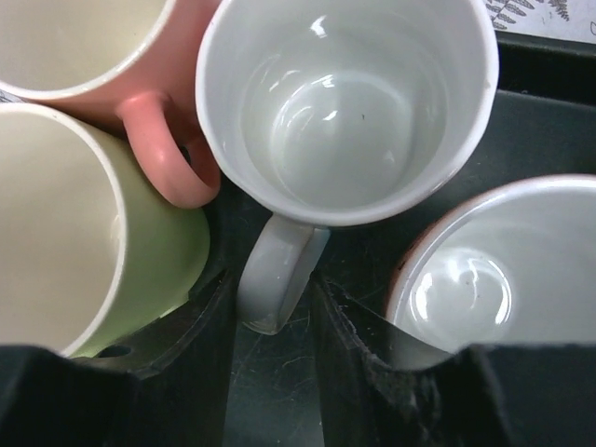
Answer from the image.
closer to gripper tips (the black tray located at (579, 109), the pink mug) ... The pink mug
